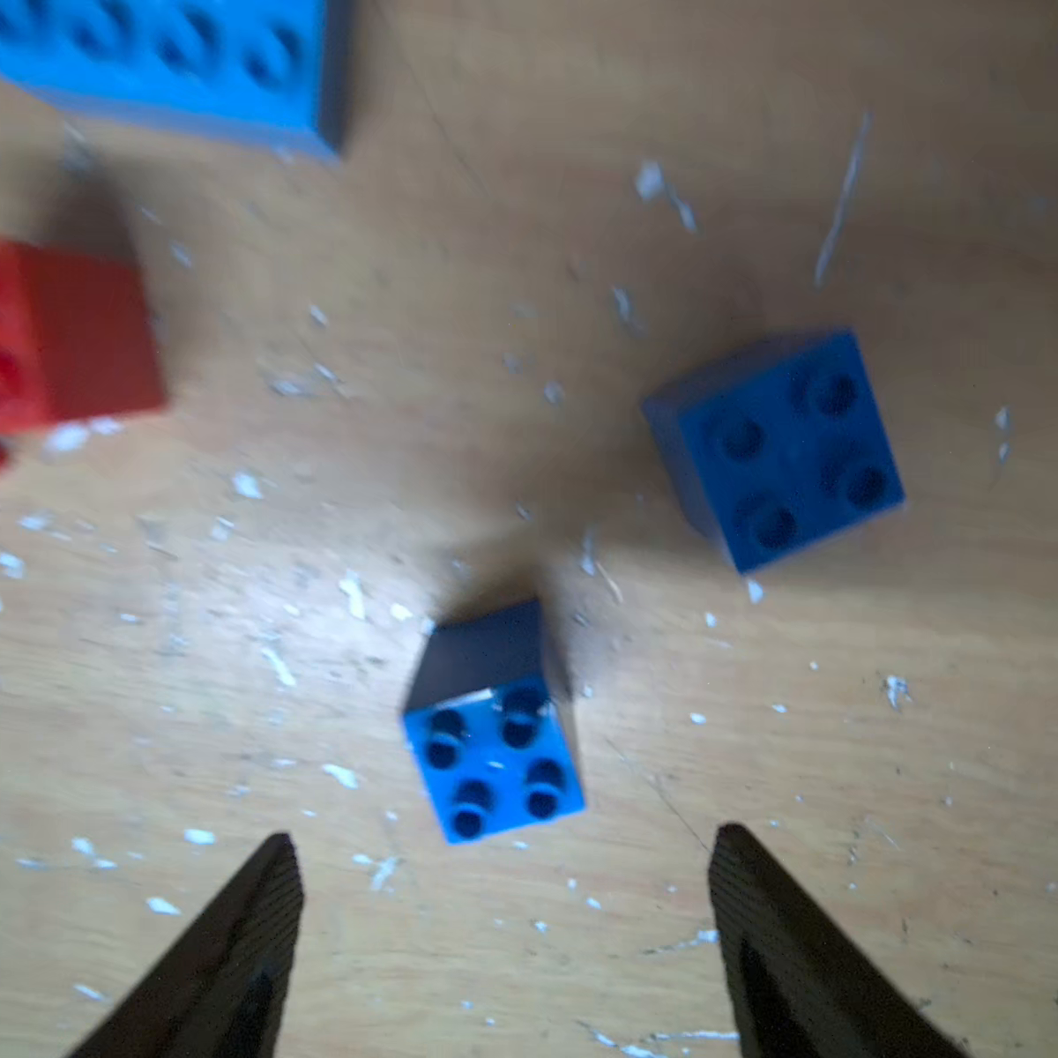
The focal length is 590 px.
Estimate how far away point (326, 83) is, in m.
0.118
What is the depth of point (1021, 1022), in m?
0.180
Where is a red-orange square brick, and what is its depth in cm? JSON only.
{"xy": [7, 332], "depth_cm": 10.7}
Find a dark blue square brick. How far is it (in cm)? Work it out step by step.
Pixel: (489, 729)
Edge pixels: (411, 747), (567, 702)
Span in the image = √((567 - 411)² + (747 - 702)²) = 162 px
Actual span ≈ 3.3 cm
Depth = focal length × actual span / span in the image = 590 × 3.3 / 162 = 12.0 cm
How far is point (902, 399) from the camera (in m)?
0.138
